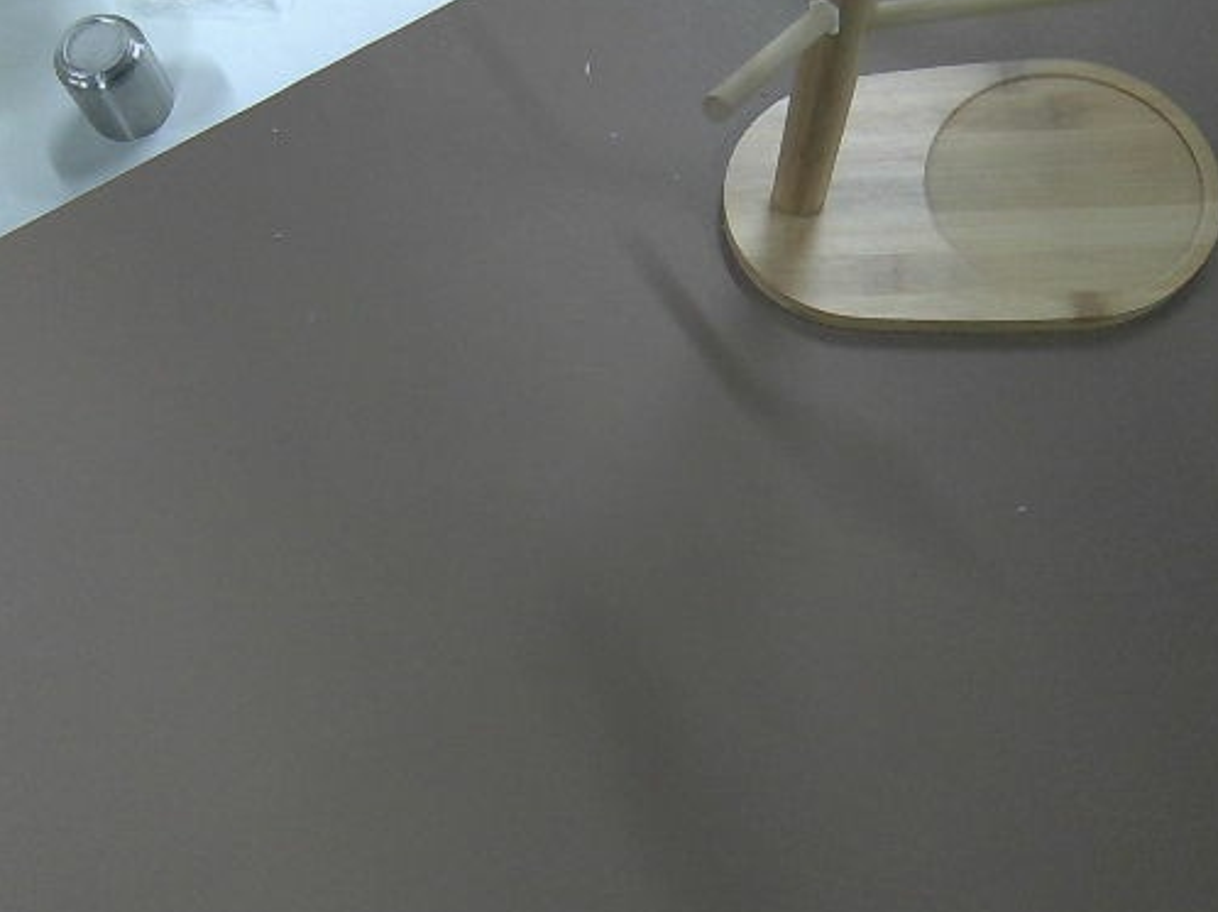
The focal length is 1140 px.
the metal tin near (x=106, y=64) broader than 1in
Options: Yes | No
Yes
